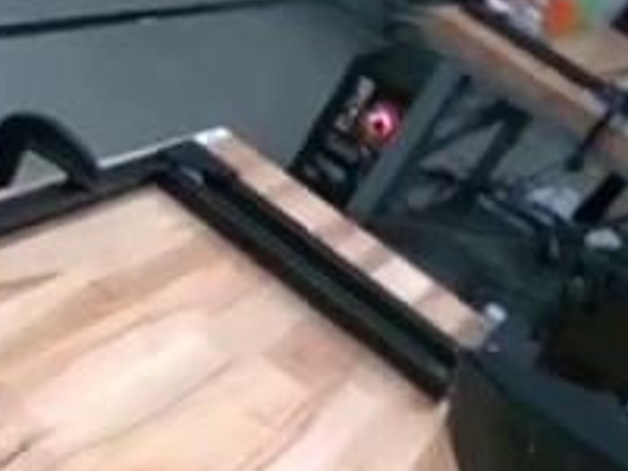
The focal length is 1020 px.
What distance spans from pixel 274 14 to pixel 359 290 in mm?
4071

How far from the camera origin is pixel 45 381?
2.011ft

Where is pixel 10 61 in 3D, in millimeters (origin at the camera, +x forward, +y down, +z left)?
(3015, -537, 934)

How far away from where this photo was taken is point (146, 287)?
758 mm

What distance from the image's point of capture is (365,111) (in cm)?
306.5

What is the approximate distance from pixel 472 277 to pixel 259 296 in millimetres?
2263

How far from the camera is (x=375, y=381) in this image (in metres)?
0.824

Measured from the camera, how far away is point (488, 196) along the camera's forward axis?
346.6 cm

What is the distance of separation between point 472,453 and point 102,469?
507mm

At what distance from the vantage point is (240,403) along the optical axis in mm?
704

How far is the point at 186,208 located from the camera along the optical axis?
2.936 feet

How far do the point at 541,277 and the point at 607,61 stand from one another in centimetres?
103.6

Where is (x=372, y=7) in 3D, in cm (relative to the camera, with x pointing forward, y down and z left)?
(557.9, -121.7, -27.8)

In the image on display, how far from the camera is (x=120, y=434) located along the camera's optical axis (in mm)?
615

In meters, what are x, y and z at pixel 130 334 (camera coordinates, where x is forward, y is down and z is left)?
(0.700, 0.069, 0.130)

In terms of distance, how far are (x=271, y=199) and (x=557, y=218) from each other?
2569mm

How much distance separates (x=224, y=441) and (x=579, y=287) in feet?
0.921

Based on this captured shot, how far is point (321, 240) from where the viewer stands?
0.935m
